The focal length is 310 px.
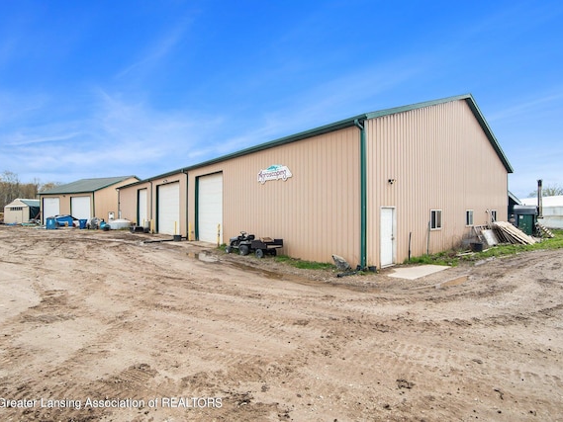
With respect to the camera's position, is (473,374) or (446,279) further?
(446,279)

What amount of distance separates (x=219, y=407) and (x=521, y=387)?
123 inches

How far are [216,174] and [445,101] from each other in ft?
40.5

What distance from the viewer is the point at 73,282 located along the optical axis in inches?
323

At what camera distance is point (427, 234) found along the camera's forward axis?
13.2 m

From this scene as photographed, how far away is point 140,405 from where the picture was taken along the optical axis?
2948 mm

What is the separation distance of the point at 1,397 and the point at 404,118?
42.6 feet

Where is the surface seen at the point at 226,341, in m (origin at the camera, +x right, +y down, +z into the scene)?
(-0.79, 1.86, 4.48)

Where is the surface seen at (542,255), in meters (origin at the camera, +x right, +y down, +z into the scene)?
(10.74, 1.83, 12.89)

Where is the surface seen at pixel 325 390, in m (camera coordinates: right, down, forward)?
(0.45, 1.85, 3.23)

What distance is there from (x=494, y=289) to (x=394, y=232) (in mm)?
3961

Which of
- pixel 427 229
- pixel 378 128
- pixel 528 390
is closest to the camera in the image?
pixel 528 390

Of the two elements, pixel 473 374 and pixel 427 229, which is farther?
pixel 427 229

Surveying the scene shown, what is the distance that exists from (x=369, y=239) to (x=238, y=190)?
794 centimetres

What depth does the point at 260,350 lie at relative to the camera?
4.20 m

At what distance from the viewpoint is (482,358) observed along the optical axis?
3.99 metres

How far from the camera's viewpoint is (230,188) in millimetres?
16770

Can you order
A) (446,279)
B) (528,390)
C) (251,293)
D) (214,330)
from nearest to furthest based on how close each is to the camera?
(528,390), (214,330), (251,293), (446,279)

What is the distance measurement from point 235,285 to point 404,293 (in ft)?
13.8

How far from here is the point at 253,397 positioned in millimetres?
3088

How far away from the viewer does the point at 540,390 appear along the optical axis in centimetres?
324

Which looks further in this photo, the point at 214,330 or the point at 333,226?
the point at 333,226

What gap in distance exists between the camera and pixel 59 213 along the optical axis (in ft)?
125
